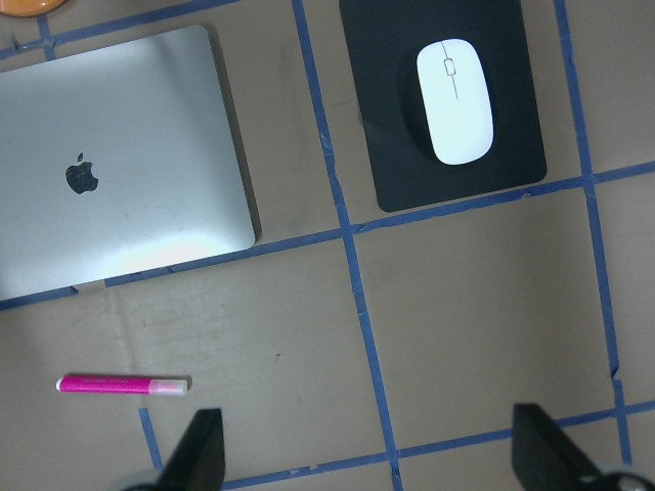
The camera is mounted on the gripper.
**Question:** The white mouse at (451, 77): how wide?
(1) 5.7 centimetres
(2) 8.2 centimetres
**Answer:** (1) 5.7 centimetres

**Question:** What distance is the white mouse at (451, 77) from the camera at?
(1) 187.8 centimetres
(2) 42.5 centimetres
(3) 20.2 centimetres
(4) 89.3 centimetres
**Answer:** (2) 42.5 centimetres

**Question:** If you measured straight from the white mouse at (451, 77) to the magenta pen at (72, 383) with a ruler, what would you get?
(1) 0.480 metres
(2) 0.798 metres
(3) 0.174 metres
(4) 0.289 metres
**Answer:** (1) 0.480 metres

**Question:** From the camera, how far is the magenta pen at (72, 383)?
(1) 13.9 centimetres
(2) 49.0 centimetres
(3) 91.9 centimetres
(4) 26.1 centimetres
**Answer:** (2) 49.0 centimetres

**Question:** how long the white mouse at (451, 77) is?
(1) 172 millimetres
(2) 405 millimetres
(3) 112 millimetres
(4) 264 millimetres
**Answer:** (3) 112 millimetres

